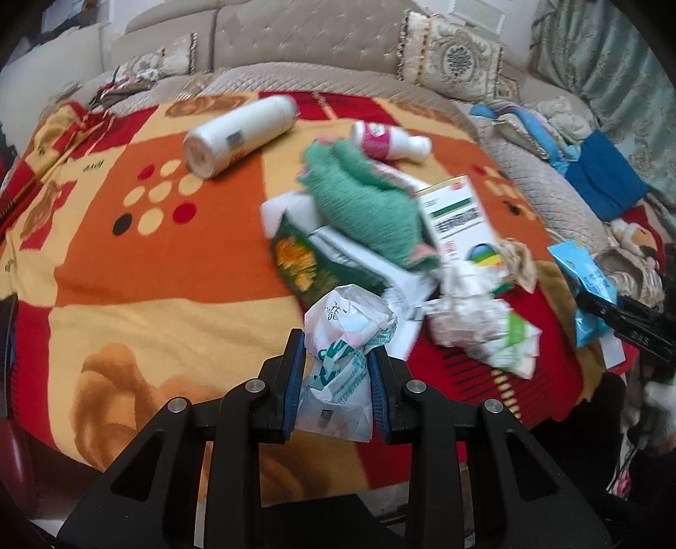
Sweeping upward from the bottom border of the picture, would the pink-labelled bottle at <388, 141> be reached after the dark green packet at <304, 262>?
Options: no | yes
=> yes
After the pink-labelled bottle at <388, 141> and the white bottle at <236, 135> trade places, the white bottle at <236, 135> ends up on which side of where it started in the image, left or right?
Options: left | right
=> right
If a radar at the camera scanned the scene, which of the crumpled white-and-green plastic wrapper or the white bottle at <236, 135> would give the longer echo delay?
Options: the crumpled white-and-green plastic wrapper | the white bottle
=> the white bottle
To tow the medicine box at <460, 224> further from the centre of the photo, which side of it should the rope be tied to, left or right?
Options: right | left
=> right
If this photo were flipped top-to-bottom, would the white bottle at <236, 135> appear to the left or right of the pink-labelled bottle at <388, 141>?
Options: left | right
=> left
